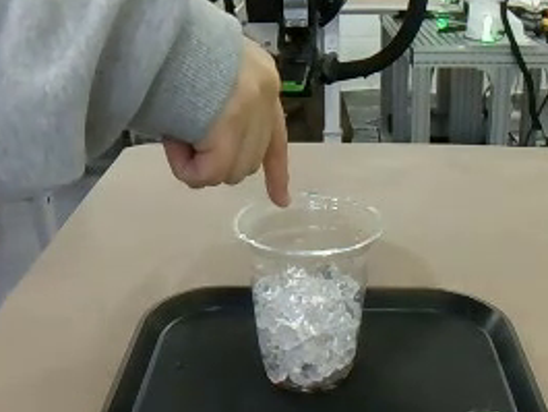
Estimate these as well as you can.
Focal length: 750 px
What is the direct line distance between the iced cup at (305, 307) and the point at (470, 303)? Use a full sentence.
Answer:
The actual distance between the iced cup at (305, 307) and the point at (470, 303) is close to 173mm.
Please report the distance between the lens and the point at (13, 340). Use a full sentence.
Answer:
In this image, the depth of the point at (13, 340) is roughly 532mm.
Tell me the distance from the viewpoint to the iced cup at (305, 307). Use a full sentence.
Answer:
The range from the camera to the iced cup at (305, 307) is 430mm.
